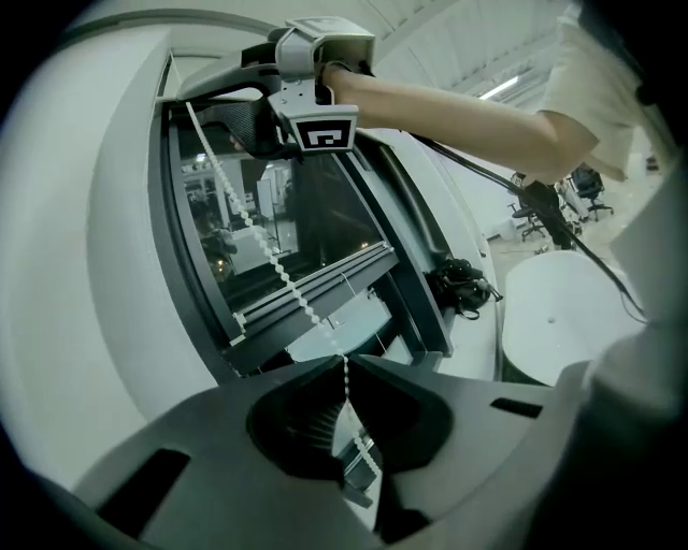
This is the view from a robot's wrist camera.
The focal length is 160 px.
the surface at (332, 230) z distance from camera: 53.7 centimetres
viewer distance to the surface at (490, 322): 73.8 centimetres
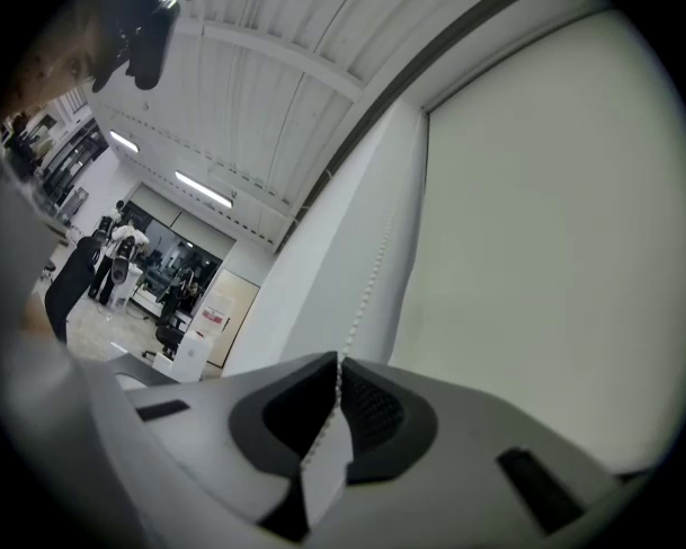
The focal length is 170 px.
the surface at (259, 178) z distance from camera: 192.3 centimetres
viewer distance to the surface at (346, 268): 21.8 centimetres
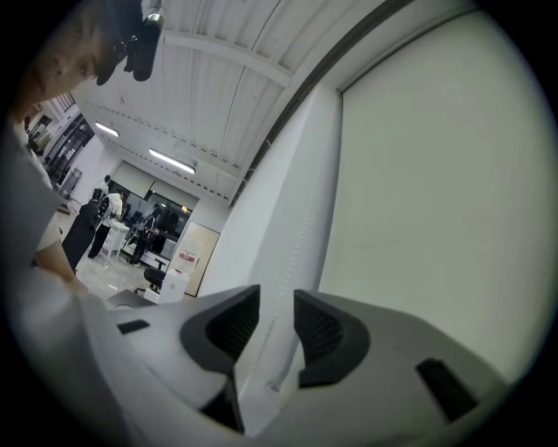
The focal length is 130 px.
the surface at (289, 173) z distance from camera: 26.6 centimetres
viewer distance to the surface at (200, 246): 146.5 centimetres
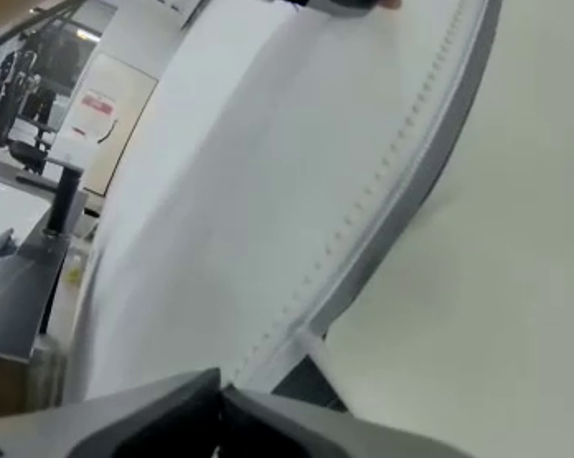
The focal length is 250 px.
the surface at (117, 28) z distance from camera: 236.3 centimetres
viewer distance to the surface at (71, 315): 93.3 centimetres
